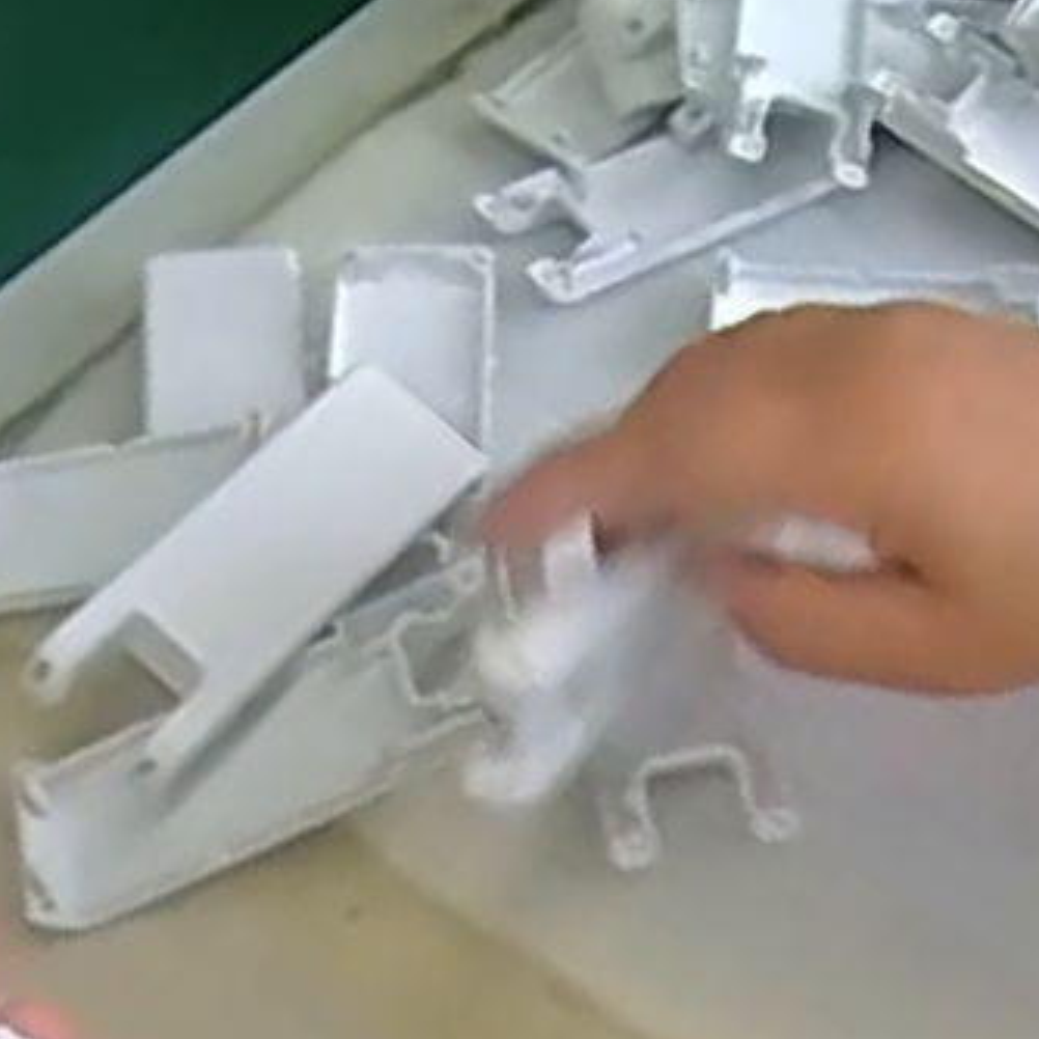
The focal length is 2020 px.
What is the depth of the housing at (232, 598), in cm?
44.0
